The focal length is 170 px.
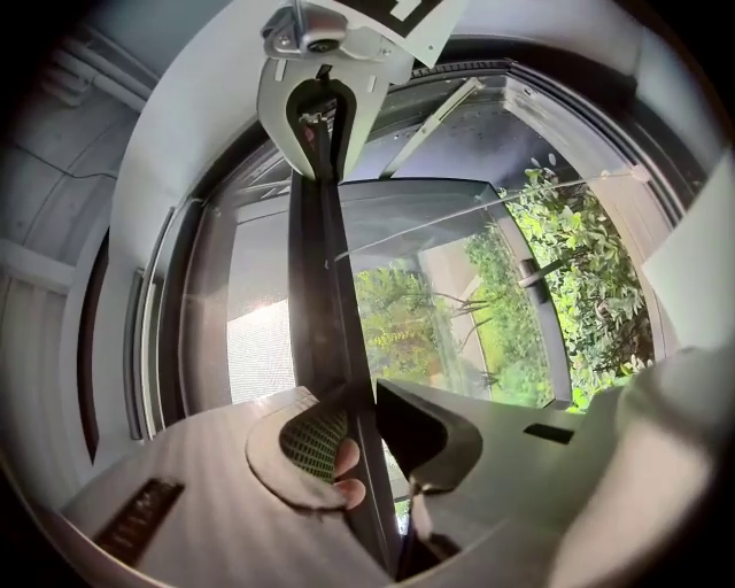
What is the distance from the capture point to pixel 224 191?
0.986 feet

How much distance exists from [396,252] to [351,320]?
0.29m

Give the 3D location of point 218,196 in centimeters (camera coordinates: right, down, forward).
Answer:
(-34.9, -23.2, 30.5)

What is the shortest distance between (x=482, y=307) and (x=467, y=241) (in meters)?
0.18

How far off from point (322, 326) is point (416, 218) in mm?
400

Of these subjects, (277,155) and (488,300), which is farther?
(488,300)

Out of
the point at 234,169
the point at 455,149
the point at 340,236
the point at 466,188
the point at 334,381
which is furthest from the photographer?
the point at 466,188

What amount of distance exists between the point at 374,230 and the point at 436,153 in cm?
28.0

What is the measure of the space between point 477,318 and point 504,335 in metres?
0.08

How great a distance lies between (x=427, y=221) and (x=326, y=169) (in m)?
0.34

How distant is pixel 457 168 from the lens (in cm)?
42.3

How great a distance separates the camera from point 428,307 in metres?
0.33

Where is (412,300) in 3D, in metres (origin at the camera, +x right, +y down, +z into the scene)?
(0.092, 0.012, 0.329)

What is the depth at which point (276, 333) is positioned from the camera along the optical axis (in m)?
0.31

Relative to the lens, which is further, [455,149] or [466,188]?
[466,188]

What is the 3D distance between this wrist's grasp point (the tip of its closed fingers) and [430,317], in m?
0.24

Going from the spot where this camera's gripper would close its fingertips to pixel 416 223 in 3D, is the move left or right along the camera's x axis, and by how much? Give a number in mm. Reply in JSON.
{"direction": "right", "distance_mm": 118}

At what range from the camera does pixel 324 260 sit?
12.1cm

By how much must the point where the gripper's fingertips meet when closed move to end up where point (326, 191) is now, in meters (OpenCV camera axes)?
(-0.042, -0.143, 0.026)

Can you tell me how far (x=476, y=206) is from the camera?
1.479ft

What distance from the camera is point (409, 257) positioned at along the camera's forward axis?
1.201ft

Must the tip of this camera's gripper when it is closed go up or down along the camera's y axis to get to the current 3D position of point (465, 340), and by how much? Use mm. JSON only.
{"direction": "down", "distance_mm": 37}

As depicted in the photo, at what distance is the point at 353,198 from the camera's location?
413mm

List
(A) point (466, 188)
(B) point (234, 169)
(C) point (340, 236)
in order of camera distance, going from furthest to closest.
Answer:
(A) point (466, 188)
(B) point (234, 169)
(C) point (340, 236)

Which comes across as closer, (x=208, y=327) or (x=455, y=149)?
(x=208, y=327)

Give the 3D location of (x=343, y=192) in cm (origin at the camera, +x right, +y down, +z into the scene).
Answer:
(-5.4, -25.5, 39.5)

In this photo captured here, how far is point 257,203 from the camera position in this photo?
0.35 m
